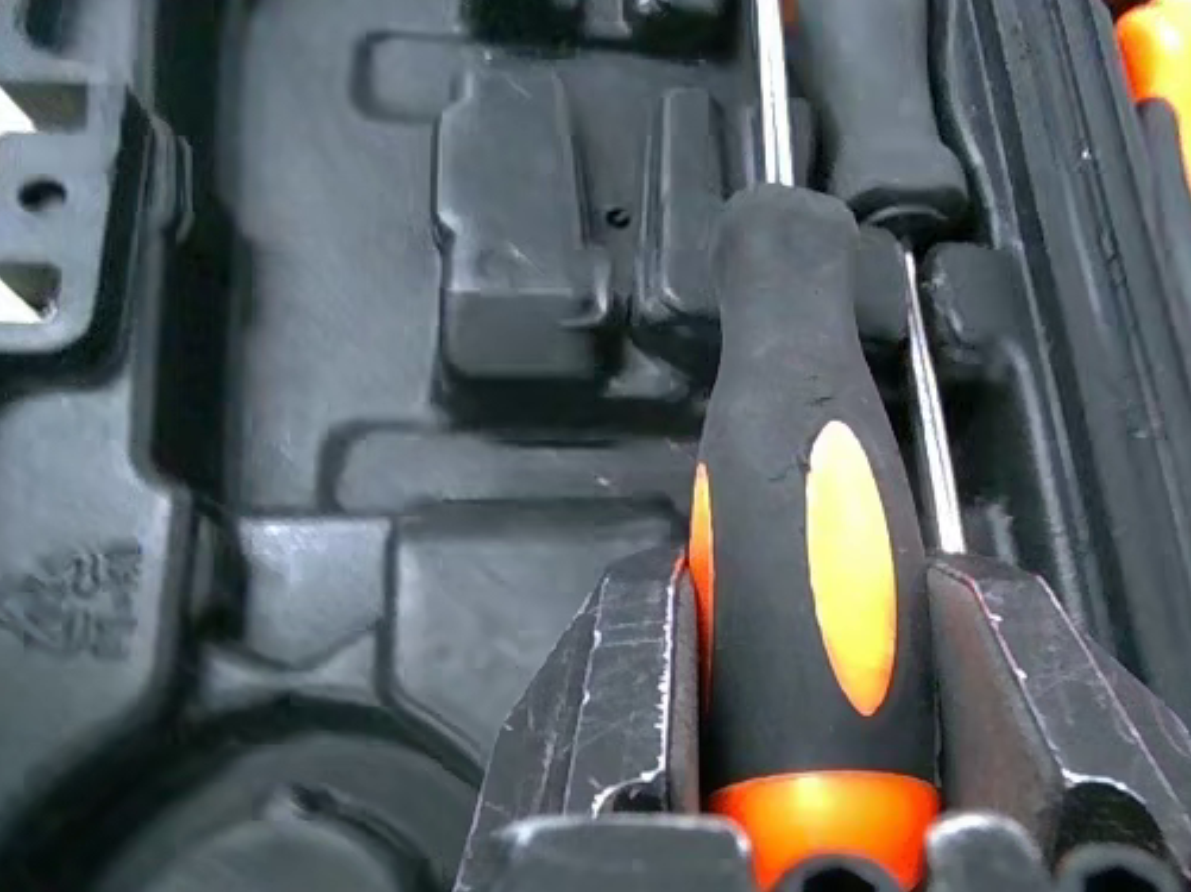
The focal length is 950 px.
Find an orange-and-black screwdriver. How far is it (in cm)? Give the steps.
Location: (792, 341)
Edge pixels: (702, 443), (892, 433)
Size in the image = √((892 - 702)² + (443 - 433)²) = 190 px
Actual size ≈ 1.9 cm
Depth = focal length × actual size / size in the image = 950 × 1.9 / 190 = 9.5 cm
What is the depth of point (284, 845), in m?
0.102
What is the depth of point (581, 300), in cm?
12.6
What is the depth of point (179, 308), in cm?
12.1
